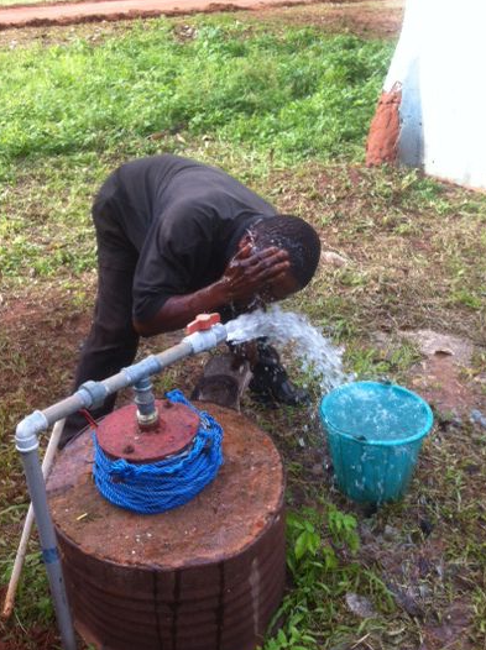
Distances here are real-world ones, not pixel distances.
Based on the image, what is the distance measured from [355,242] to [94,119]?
3.43 m

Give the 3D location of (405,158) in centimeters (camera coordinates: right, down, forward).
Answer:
(142, -146, 658)

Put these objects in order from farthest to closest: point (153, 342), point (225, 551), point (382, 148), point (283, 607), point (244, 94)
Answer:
point (244, 94), point (382, 148), point (153, 342), point (283, 607), point (225, 551)

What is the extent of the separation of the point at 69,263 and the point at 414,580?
3.39 m

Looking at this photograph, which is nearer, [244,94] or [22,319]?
[22,319]

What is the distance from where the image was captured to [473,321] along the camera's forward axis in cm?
443

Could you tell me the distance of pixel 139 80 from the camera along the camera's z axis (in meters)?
8.80

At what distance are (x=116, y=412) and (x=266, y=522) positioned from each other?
0.60 m

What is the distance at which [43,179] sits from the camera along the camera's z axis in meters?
6.62

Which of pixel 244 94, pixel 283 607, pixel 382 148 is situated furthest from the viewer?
pixel 244 94

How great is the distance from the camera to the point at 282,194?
608cm

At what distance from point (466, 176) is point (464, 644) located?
15.2 ft

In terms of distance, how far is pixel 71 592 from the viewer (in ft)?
7.72

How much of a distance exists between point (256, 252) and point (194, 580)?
1041 millimetres

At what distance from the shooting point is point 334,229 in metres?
5.57

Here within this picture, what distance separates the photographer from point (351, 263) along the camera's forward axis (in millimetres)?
5040

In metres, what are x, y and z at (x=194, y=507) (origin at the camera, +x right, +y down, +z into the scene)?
(-0.15, 0.56, 2.27)

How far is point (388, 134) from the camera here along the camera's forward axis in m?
6.42

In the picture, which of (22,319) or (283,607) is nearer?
(283,607)

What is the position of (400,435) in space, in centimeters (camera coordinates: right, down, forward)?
(65, 46, 306)

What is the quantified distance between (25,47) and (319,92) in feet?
17.2

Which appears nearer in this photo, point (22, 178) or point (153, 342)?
point (153, 342)

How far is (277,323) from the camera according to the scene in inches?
135
